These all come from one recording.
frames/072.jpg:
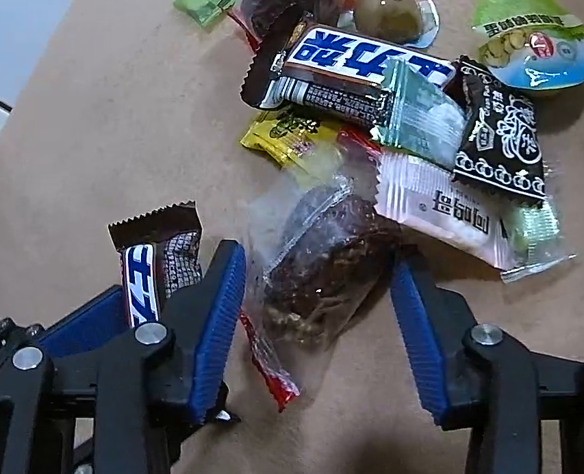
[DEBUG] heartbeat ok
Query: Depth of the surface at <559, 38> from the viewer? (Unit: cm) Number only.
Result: 9.9
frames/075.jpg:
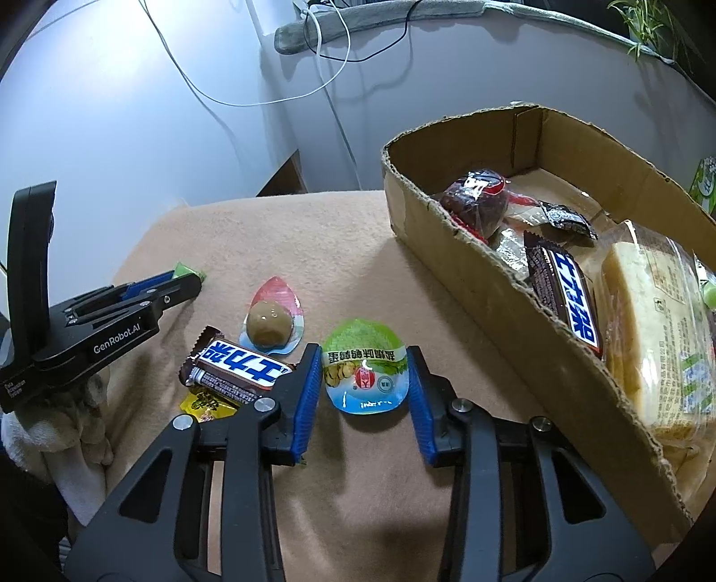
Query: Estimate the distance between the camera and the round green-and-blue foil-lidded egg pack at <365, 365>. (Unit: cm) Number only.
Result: 10.9
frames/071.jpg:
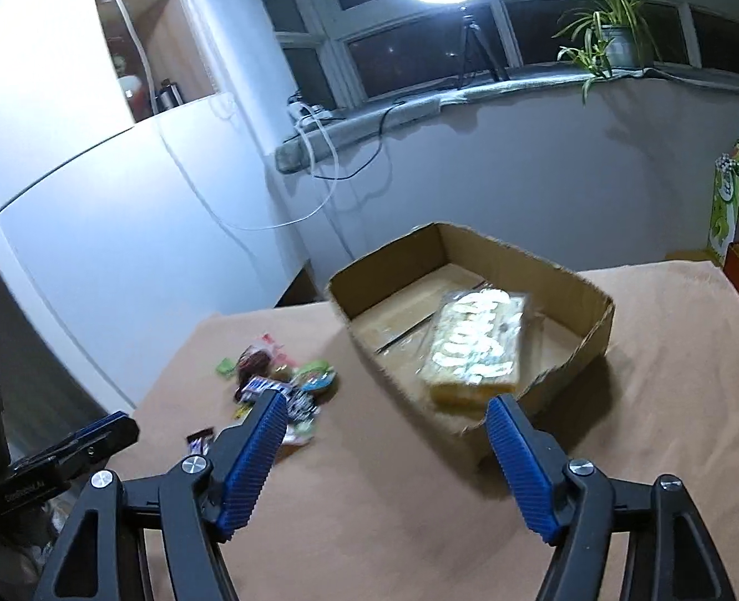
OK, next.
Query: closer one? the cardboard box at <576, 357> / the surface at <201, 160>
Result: cardboard box at <576, 357>
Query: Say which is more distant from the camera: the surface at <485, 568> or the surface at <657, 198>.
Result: surface at <657, 198>
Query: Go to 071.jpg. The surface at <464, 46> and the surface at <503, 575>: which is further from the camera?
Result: surface at <464, 46>
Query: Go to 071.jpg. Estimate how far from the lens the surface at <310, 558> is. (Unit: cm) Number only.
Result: 19.9
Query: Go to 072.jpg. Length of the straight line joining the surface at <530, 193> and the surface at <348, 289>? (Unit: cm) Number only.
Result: 5.7
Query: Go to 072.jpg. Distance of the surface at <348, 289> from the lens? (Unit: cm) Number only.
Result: 11.9
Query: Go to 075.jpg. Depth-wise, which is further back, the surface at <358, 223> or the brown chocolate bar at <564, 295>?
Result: surface at <358, 223>
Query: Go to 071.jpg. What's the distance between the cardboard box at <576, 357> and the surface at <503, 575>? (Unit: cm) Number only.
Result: 15.4
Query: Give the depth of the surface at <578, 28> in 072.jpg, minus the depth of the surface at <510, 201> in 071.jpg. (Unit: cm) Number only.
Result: -58.5
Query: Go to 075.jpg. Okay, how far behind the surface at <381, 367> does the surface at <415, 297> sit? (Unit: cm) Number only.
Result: 3.8
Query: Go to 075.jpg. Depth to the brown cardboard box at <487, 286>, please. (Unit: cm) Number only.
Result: 8.9
